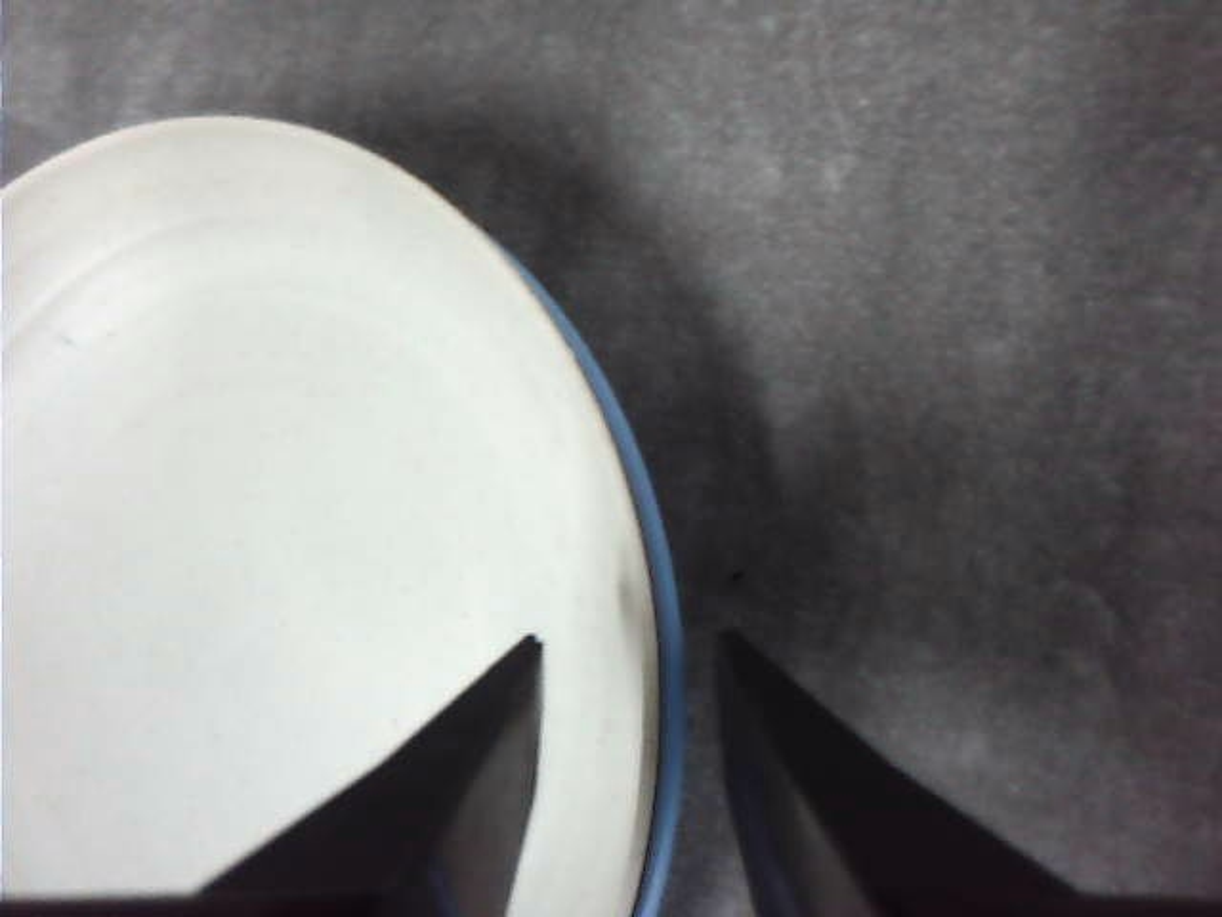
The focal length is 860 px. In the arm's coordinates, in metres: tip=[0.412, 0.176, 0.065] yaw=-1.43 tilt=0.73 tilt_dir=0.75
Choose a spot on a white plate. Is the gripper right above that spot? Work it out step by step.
White plate: pixel (312, 463)
Spot straight below the gripper: (633, 662)
Gap right in the image ≈ -0.076 m
Gap up in the image ≈ 0.037 m
Image right, in the arm's axes = (cos(yaw), sin(yaw)) = (cos(-1.43), sin(-1.43)) = (0.140, -0.990)
Image up, in the arm's axes = (-sin(yaw), cos(yaw)) = (0.990, 0.140)
Move = gap right × image right + gap up × image up = -0.076 × (0.140, -0.990) + 0.037 × (0.990, 0.140) = (0.026, 0.080) m
New position = tip + move = (0.412, 0.176) + (0.026, 0.080) = (0.438, 0.256) m
Length of the move = √(0.026² + 0.080²) = 0.084 m
Lined up (within 0.02 m)? 0.084 ≥ 0.02, so no
